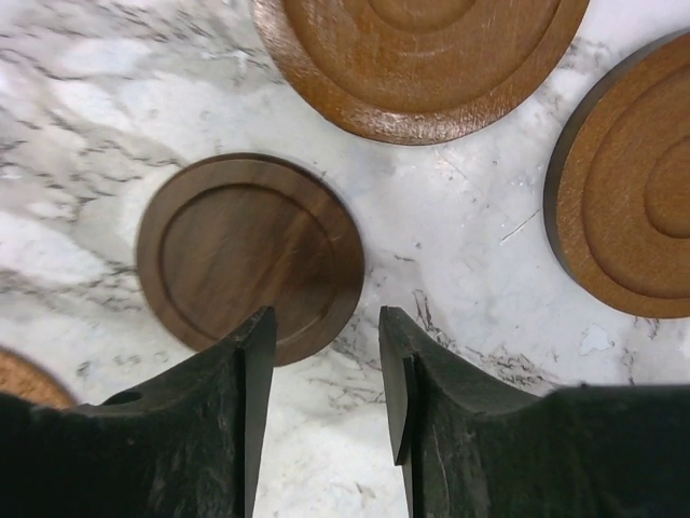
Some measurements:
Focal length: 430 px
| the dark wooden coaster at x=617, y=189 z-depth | 6.1in |
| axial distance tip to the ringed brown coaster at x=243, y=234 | 1.2in |
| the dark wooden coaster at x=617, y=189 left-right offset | right: 4.2in |
